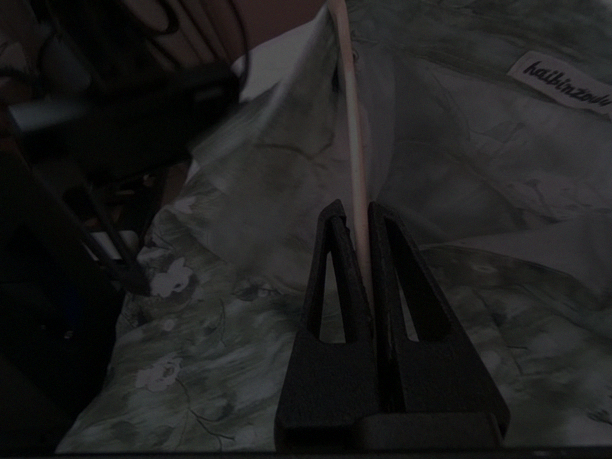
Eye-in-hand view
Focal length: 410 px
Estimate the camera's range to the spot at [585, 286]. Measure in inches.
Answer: 9.5 in.
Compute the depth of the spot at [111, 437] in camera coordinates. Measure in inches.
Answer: 13.2 in.
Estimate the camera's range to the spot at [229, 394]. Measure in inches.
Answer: 12.4 in.
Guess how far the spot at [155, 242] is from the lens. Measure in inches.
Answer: 18.6 in.
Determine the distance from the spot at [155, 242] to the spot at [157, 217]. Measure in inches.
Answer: 1.5 in.
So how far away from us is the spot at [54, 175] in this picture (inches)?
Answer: 8.1 in.
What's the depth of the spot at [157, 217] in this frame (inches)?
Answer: 19.5 in.
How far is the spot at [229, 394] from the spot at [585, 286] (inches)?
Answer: 10.1 in.
